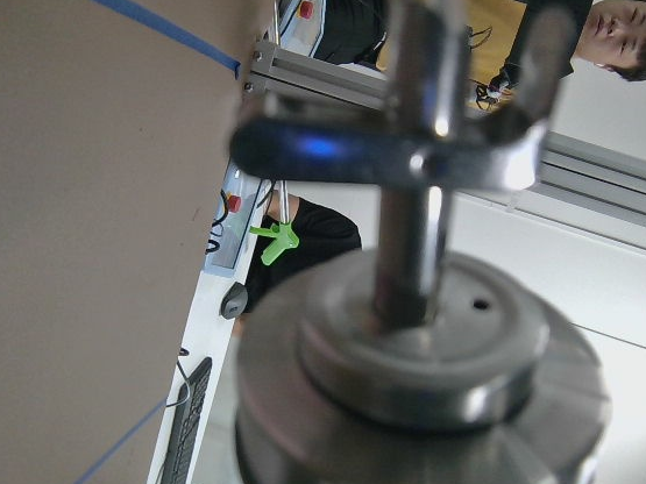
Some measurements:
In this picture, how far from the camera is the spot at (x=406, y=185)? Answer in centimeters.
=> 11.8 cm
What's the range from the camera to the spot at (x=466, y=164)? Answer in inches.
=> 4.6 in
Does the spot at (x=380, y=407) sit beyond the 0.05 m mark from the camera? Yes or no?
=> yes
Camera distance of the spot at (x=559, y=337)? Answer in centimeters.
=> 14.1 cm
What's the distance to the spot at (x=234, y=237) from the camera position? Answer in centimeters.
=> 102.0 cm
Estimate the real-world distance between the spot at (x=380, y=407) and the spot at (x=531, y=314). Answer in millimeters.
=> 47 mm
